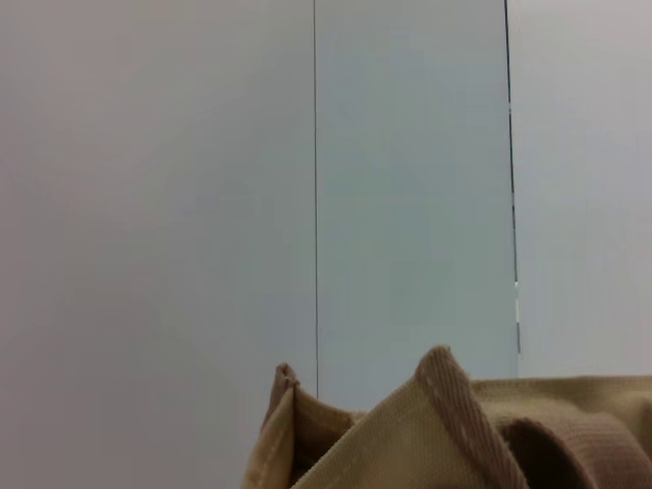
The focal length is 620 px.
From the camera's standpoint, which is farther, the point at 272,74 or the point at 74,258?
the point at 272,74

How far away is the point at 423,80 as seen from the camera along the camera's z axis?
0.788 m

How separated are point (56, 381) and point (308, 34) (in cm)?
40.5

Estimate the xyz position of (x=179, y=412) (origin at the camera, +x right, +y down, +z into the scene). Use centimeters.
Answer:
(-11.7, 13.9, 52.6)

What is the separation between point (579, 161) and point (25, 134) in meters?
0.728

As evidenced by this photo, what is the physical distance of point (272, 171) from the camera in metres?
0.596

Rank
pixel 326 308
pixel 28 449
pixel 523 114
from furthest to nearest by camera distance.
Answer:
1. pixel 523 114
2. pixel 326 308
3. pixel 28 449

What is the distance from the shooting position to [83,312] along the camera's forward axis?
47.0cm

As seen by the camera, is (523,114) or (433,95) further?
(523,114)

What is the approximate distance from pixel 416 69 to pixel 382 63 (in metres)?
0.069

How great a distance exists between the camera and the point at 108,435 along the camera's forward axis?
48.3 centimetres

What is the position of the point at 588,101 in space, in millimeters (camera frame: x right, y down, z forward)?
(378, -206, 881)

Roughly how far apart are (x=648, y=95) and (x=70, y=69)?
0.726 m

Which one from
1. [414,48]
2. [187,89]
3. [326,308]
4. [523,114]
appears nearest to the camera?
[187,89]

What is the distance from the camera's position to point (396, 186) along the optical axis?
0.739 m

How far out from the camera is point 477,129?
2.882 feet

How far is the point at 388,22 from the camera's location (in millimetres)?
737

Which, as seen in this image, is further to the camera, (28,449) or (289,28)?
(289,28)

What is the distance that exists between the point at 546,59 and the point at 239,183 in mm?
580

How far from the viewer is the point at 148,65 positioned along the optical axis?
50.3 cm

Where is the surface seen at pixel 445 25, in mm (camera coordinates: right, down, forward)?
(167, -294, 829)

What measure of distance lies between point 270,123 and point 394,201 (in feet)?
0.675

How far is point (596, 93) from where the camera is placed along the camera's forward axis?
875 mm
